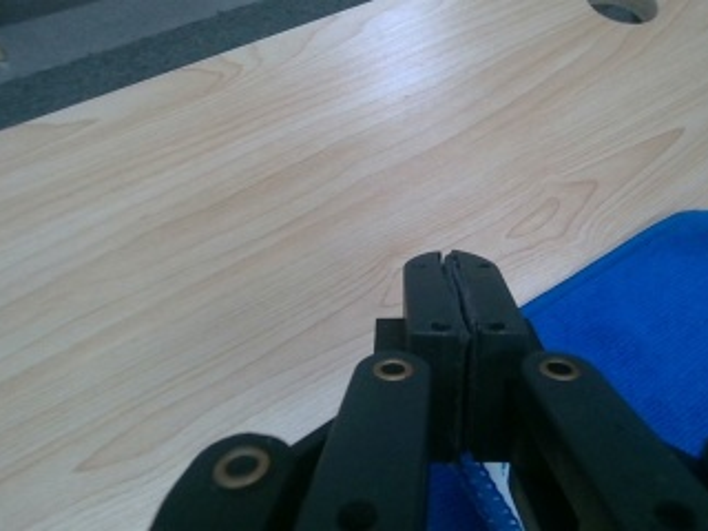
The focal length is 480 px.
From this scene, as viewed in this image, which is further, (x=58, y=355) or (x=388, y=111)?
(x=388, y=111)

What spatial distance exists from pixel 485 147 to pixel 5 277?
23.1 cm

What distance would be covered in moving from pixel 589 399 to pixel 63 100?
1.305 m

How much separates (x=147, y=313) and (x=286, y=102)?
13.4 centimetres

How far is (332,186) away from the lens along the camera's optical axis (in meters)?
0.239

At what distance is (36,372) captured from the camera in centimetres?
19.7

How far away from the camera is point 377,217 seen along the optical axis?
229 mm

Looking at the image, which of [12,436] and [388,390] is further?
[12,436]

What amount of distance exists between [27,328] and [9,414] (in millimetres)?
35

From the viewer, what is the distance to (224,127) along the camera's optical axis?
0.260 meters

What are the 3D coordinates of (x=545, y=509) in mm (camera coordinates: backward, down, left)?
(-65, 34, -27)

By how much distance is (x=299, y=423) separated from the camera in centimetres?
18.3

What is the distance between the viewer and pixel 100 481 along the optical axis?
176 millimetres

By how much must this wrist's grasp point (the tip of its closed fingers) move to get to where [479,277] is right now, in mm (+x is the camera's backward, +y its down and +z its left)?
(12, -5, -7)

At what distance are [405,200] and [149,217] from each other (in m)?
0.121

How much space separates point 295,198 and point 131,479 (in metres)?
0.133

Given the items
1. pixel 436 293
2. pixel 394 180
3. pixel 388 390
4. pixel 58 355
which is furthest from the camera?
pixel 394 180

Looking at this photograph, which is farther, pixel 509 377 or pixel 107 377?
pixel 107 377

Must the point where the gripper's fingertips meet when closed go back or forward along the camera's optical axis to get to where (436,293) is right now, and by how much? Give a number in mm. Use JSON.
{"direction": "back", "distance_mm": 19}

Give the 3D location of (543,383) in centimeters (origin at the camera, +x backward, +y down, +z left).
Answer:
(-6.8, 1.7, -2.8)

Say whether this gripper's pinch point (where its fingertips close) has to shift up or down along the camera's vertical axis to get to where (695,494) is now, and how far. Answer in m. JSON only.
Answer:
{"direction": "down", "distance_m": 0.016}

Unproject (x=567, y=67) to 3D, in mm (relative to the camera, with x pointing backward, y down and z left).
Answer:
(-280, -121, -130)

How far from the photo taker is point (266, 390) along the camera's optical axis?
190mm

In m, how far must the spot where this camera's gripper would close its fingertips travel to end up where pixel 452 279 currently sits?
0.008

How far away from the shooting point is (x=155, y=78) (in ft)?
0.915

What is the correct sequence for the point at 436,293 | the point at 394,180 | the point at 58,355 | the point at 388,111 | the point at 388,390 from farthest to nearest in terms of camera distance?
the point at 388,111 > the point at 394,180 > the point at 58,355 > the point at 436,293 > the point at 388,390

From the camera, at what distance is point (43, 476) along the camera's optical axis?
0.178 m
